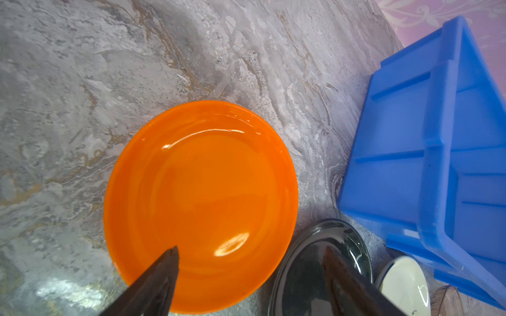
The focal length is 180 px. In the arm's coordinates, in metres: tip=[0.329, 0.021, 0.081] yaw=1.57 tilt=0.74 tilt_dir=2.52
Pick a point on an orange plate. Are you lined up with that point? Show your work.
Orange plate: pixel (200, 191)
Spot straight below the gripper: (217, 228)
Error right in the image ≈ -0.015 m
Error up in the image ≈ 0.029 m
Image right, in the arm's axes = (cos(yaw), sin(yaw)) = (cos(1.57), sin(1.57)) = (0.001, 1.000)
Image up, in the arm's axes = (-sin(yaw), cos(yaw)) = (-1.000, 0.001)
Move = error right × image right + error up × image up = -0.015 × (0.001, 1.000) + 0.029 × (-1.000, 0.001) = (-0.029, -0.015) m
New position = tip + move = (0.329, 0.021) + (-0.029, -0.015) = (0.300, 0.006) m
Length of the move = √((-0.029)² + (-0.015)²) = 0.033 m
Lined up (within 0.02 m)? 0.033 ≥ 0.02, so no
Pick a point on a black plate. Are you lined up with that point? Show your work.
Black plate: pixel (301, 274)
Spot straight below the gripper: (217, 228)
Error right in the image ≈ 0.085 m
Error up in the image ≈ -0.051 m
Image right, in the arm's axes = (cos(yaw), sin(yaw)) = (cos(1.57), sin(1.57)) = (0.001, 1.000)
Image up, in the arm's axes = (-sin(yaw), cos(yaw)) = (-1.000, 0.001)
Move = error right × image right + error up × image up = 0.085 × (0.001, 1.000) + (-0.051) × (-1.000, 0.001) = (0.051, 0.085) m
New position = tip + move = (0.329, 0.021) + (0.051, 0.085) = (0.380, 0.106) m
Length of the move = √(0.051² + 0.085²) = 0.099 m
Lined up (within 0.02 m)? 0.099 ≥ 0.02, so no
